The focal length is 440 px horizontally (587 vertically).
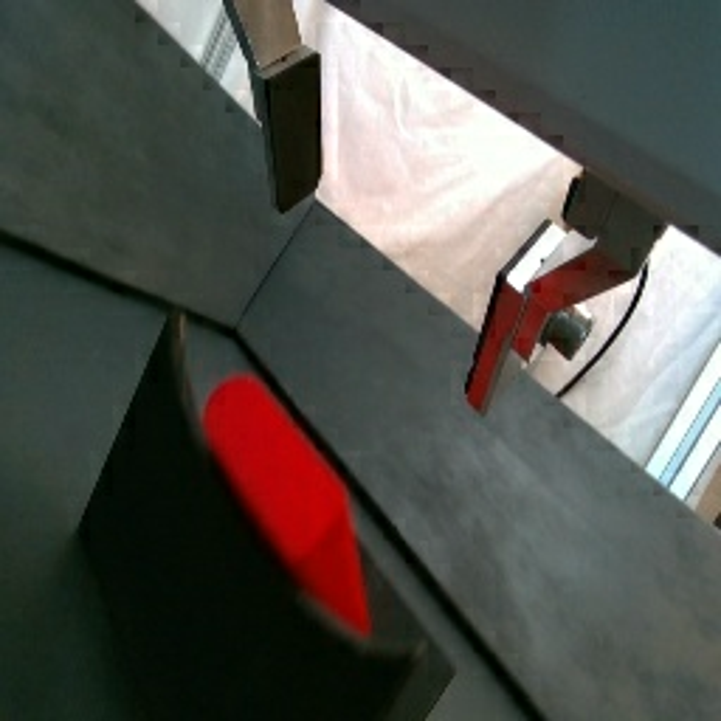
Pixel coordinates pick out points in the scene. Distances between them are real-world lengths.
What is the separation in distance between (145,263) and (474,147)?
0.438 m

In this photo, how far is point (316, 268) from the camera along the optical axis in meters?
0.523

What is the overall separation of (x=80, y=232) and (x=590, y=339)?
1.684ft

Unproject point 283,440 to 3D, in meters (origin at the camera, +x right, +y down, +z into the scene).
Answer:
(-0.020, 0.017, 0.128)

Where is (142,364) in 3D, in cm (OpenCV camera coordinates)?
(-14.3, 0.1, 29.8)

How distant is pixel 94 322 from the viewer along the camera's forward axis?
11.77 inches

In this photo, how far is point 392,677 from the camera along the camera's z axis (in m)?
0.099

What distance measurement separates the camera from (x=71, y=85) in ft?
1.110

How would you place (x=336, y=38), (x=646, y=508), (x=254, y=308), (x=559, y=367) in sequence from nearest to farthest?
(x=646, y=508) → (x=254, y=308) → (x=559, y=367) → (x=336, y=38)

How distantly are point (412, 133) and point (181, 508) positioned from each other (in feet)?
2.005

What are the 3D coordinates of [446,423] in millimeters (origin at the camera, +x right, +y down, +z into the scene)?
(85, 41, 399)

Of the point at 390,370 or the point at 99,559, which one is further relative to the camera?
the point at 390,370

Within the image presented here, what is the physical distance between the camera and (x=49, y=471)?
7.06 inches

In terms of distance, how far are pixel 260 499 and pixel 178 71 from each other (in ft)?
1.387

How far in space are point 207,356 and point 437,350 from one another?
225 mm

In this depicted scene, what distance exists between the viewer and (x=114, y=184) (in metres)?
0.359

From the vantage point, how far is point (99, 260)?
13.51 inches

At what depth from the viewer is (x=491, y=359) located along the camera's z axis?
0.390ft

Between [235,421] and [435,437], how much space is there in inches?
11.07

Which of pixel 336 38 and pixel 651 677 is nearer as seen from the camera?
pixel 651 677

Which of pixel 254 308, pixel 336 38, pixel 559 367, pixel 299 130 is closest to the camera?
pixel 299 130

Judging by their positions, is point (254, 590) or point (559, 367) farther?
point (559, 367)

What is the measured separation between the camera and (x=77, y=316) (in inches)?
11.39
